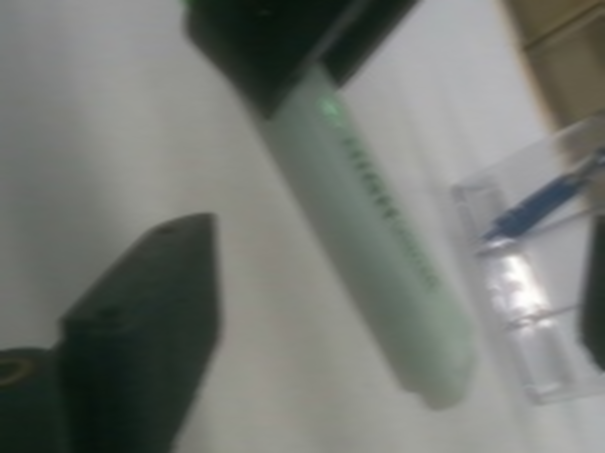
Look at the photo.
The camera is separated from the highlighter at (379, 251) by 0.11 metres.
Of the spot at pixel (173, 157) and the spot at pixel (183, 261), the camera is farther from the spot at pixel (173, 157).
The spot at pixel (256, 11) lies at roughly 0.09 metres from the camera.
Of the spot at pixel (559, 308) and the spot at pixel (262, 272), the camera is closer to the spot at pixel (262, 272).
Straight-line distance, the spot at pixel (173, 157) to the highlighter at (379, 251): 0.10 metres.
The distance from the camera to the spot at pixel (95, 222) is 0.17 metres.
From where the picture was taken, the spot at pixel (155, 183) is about 0.18 metres away.
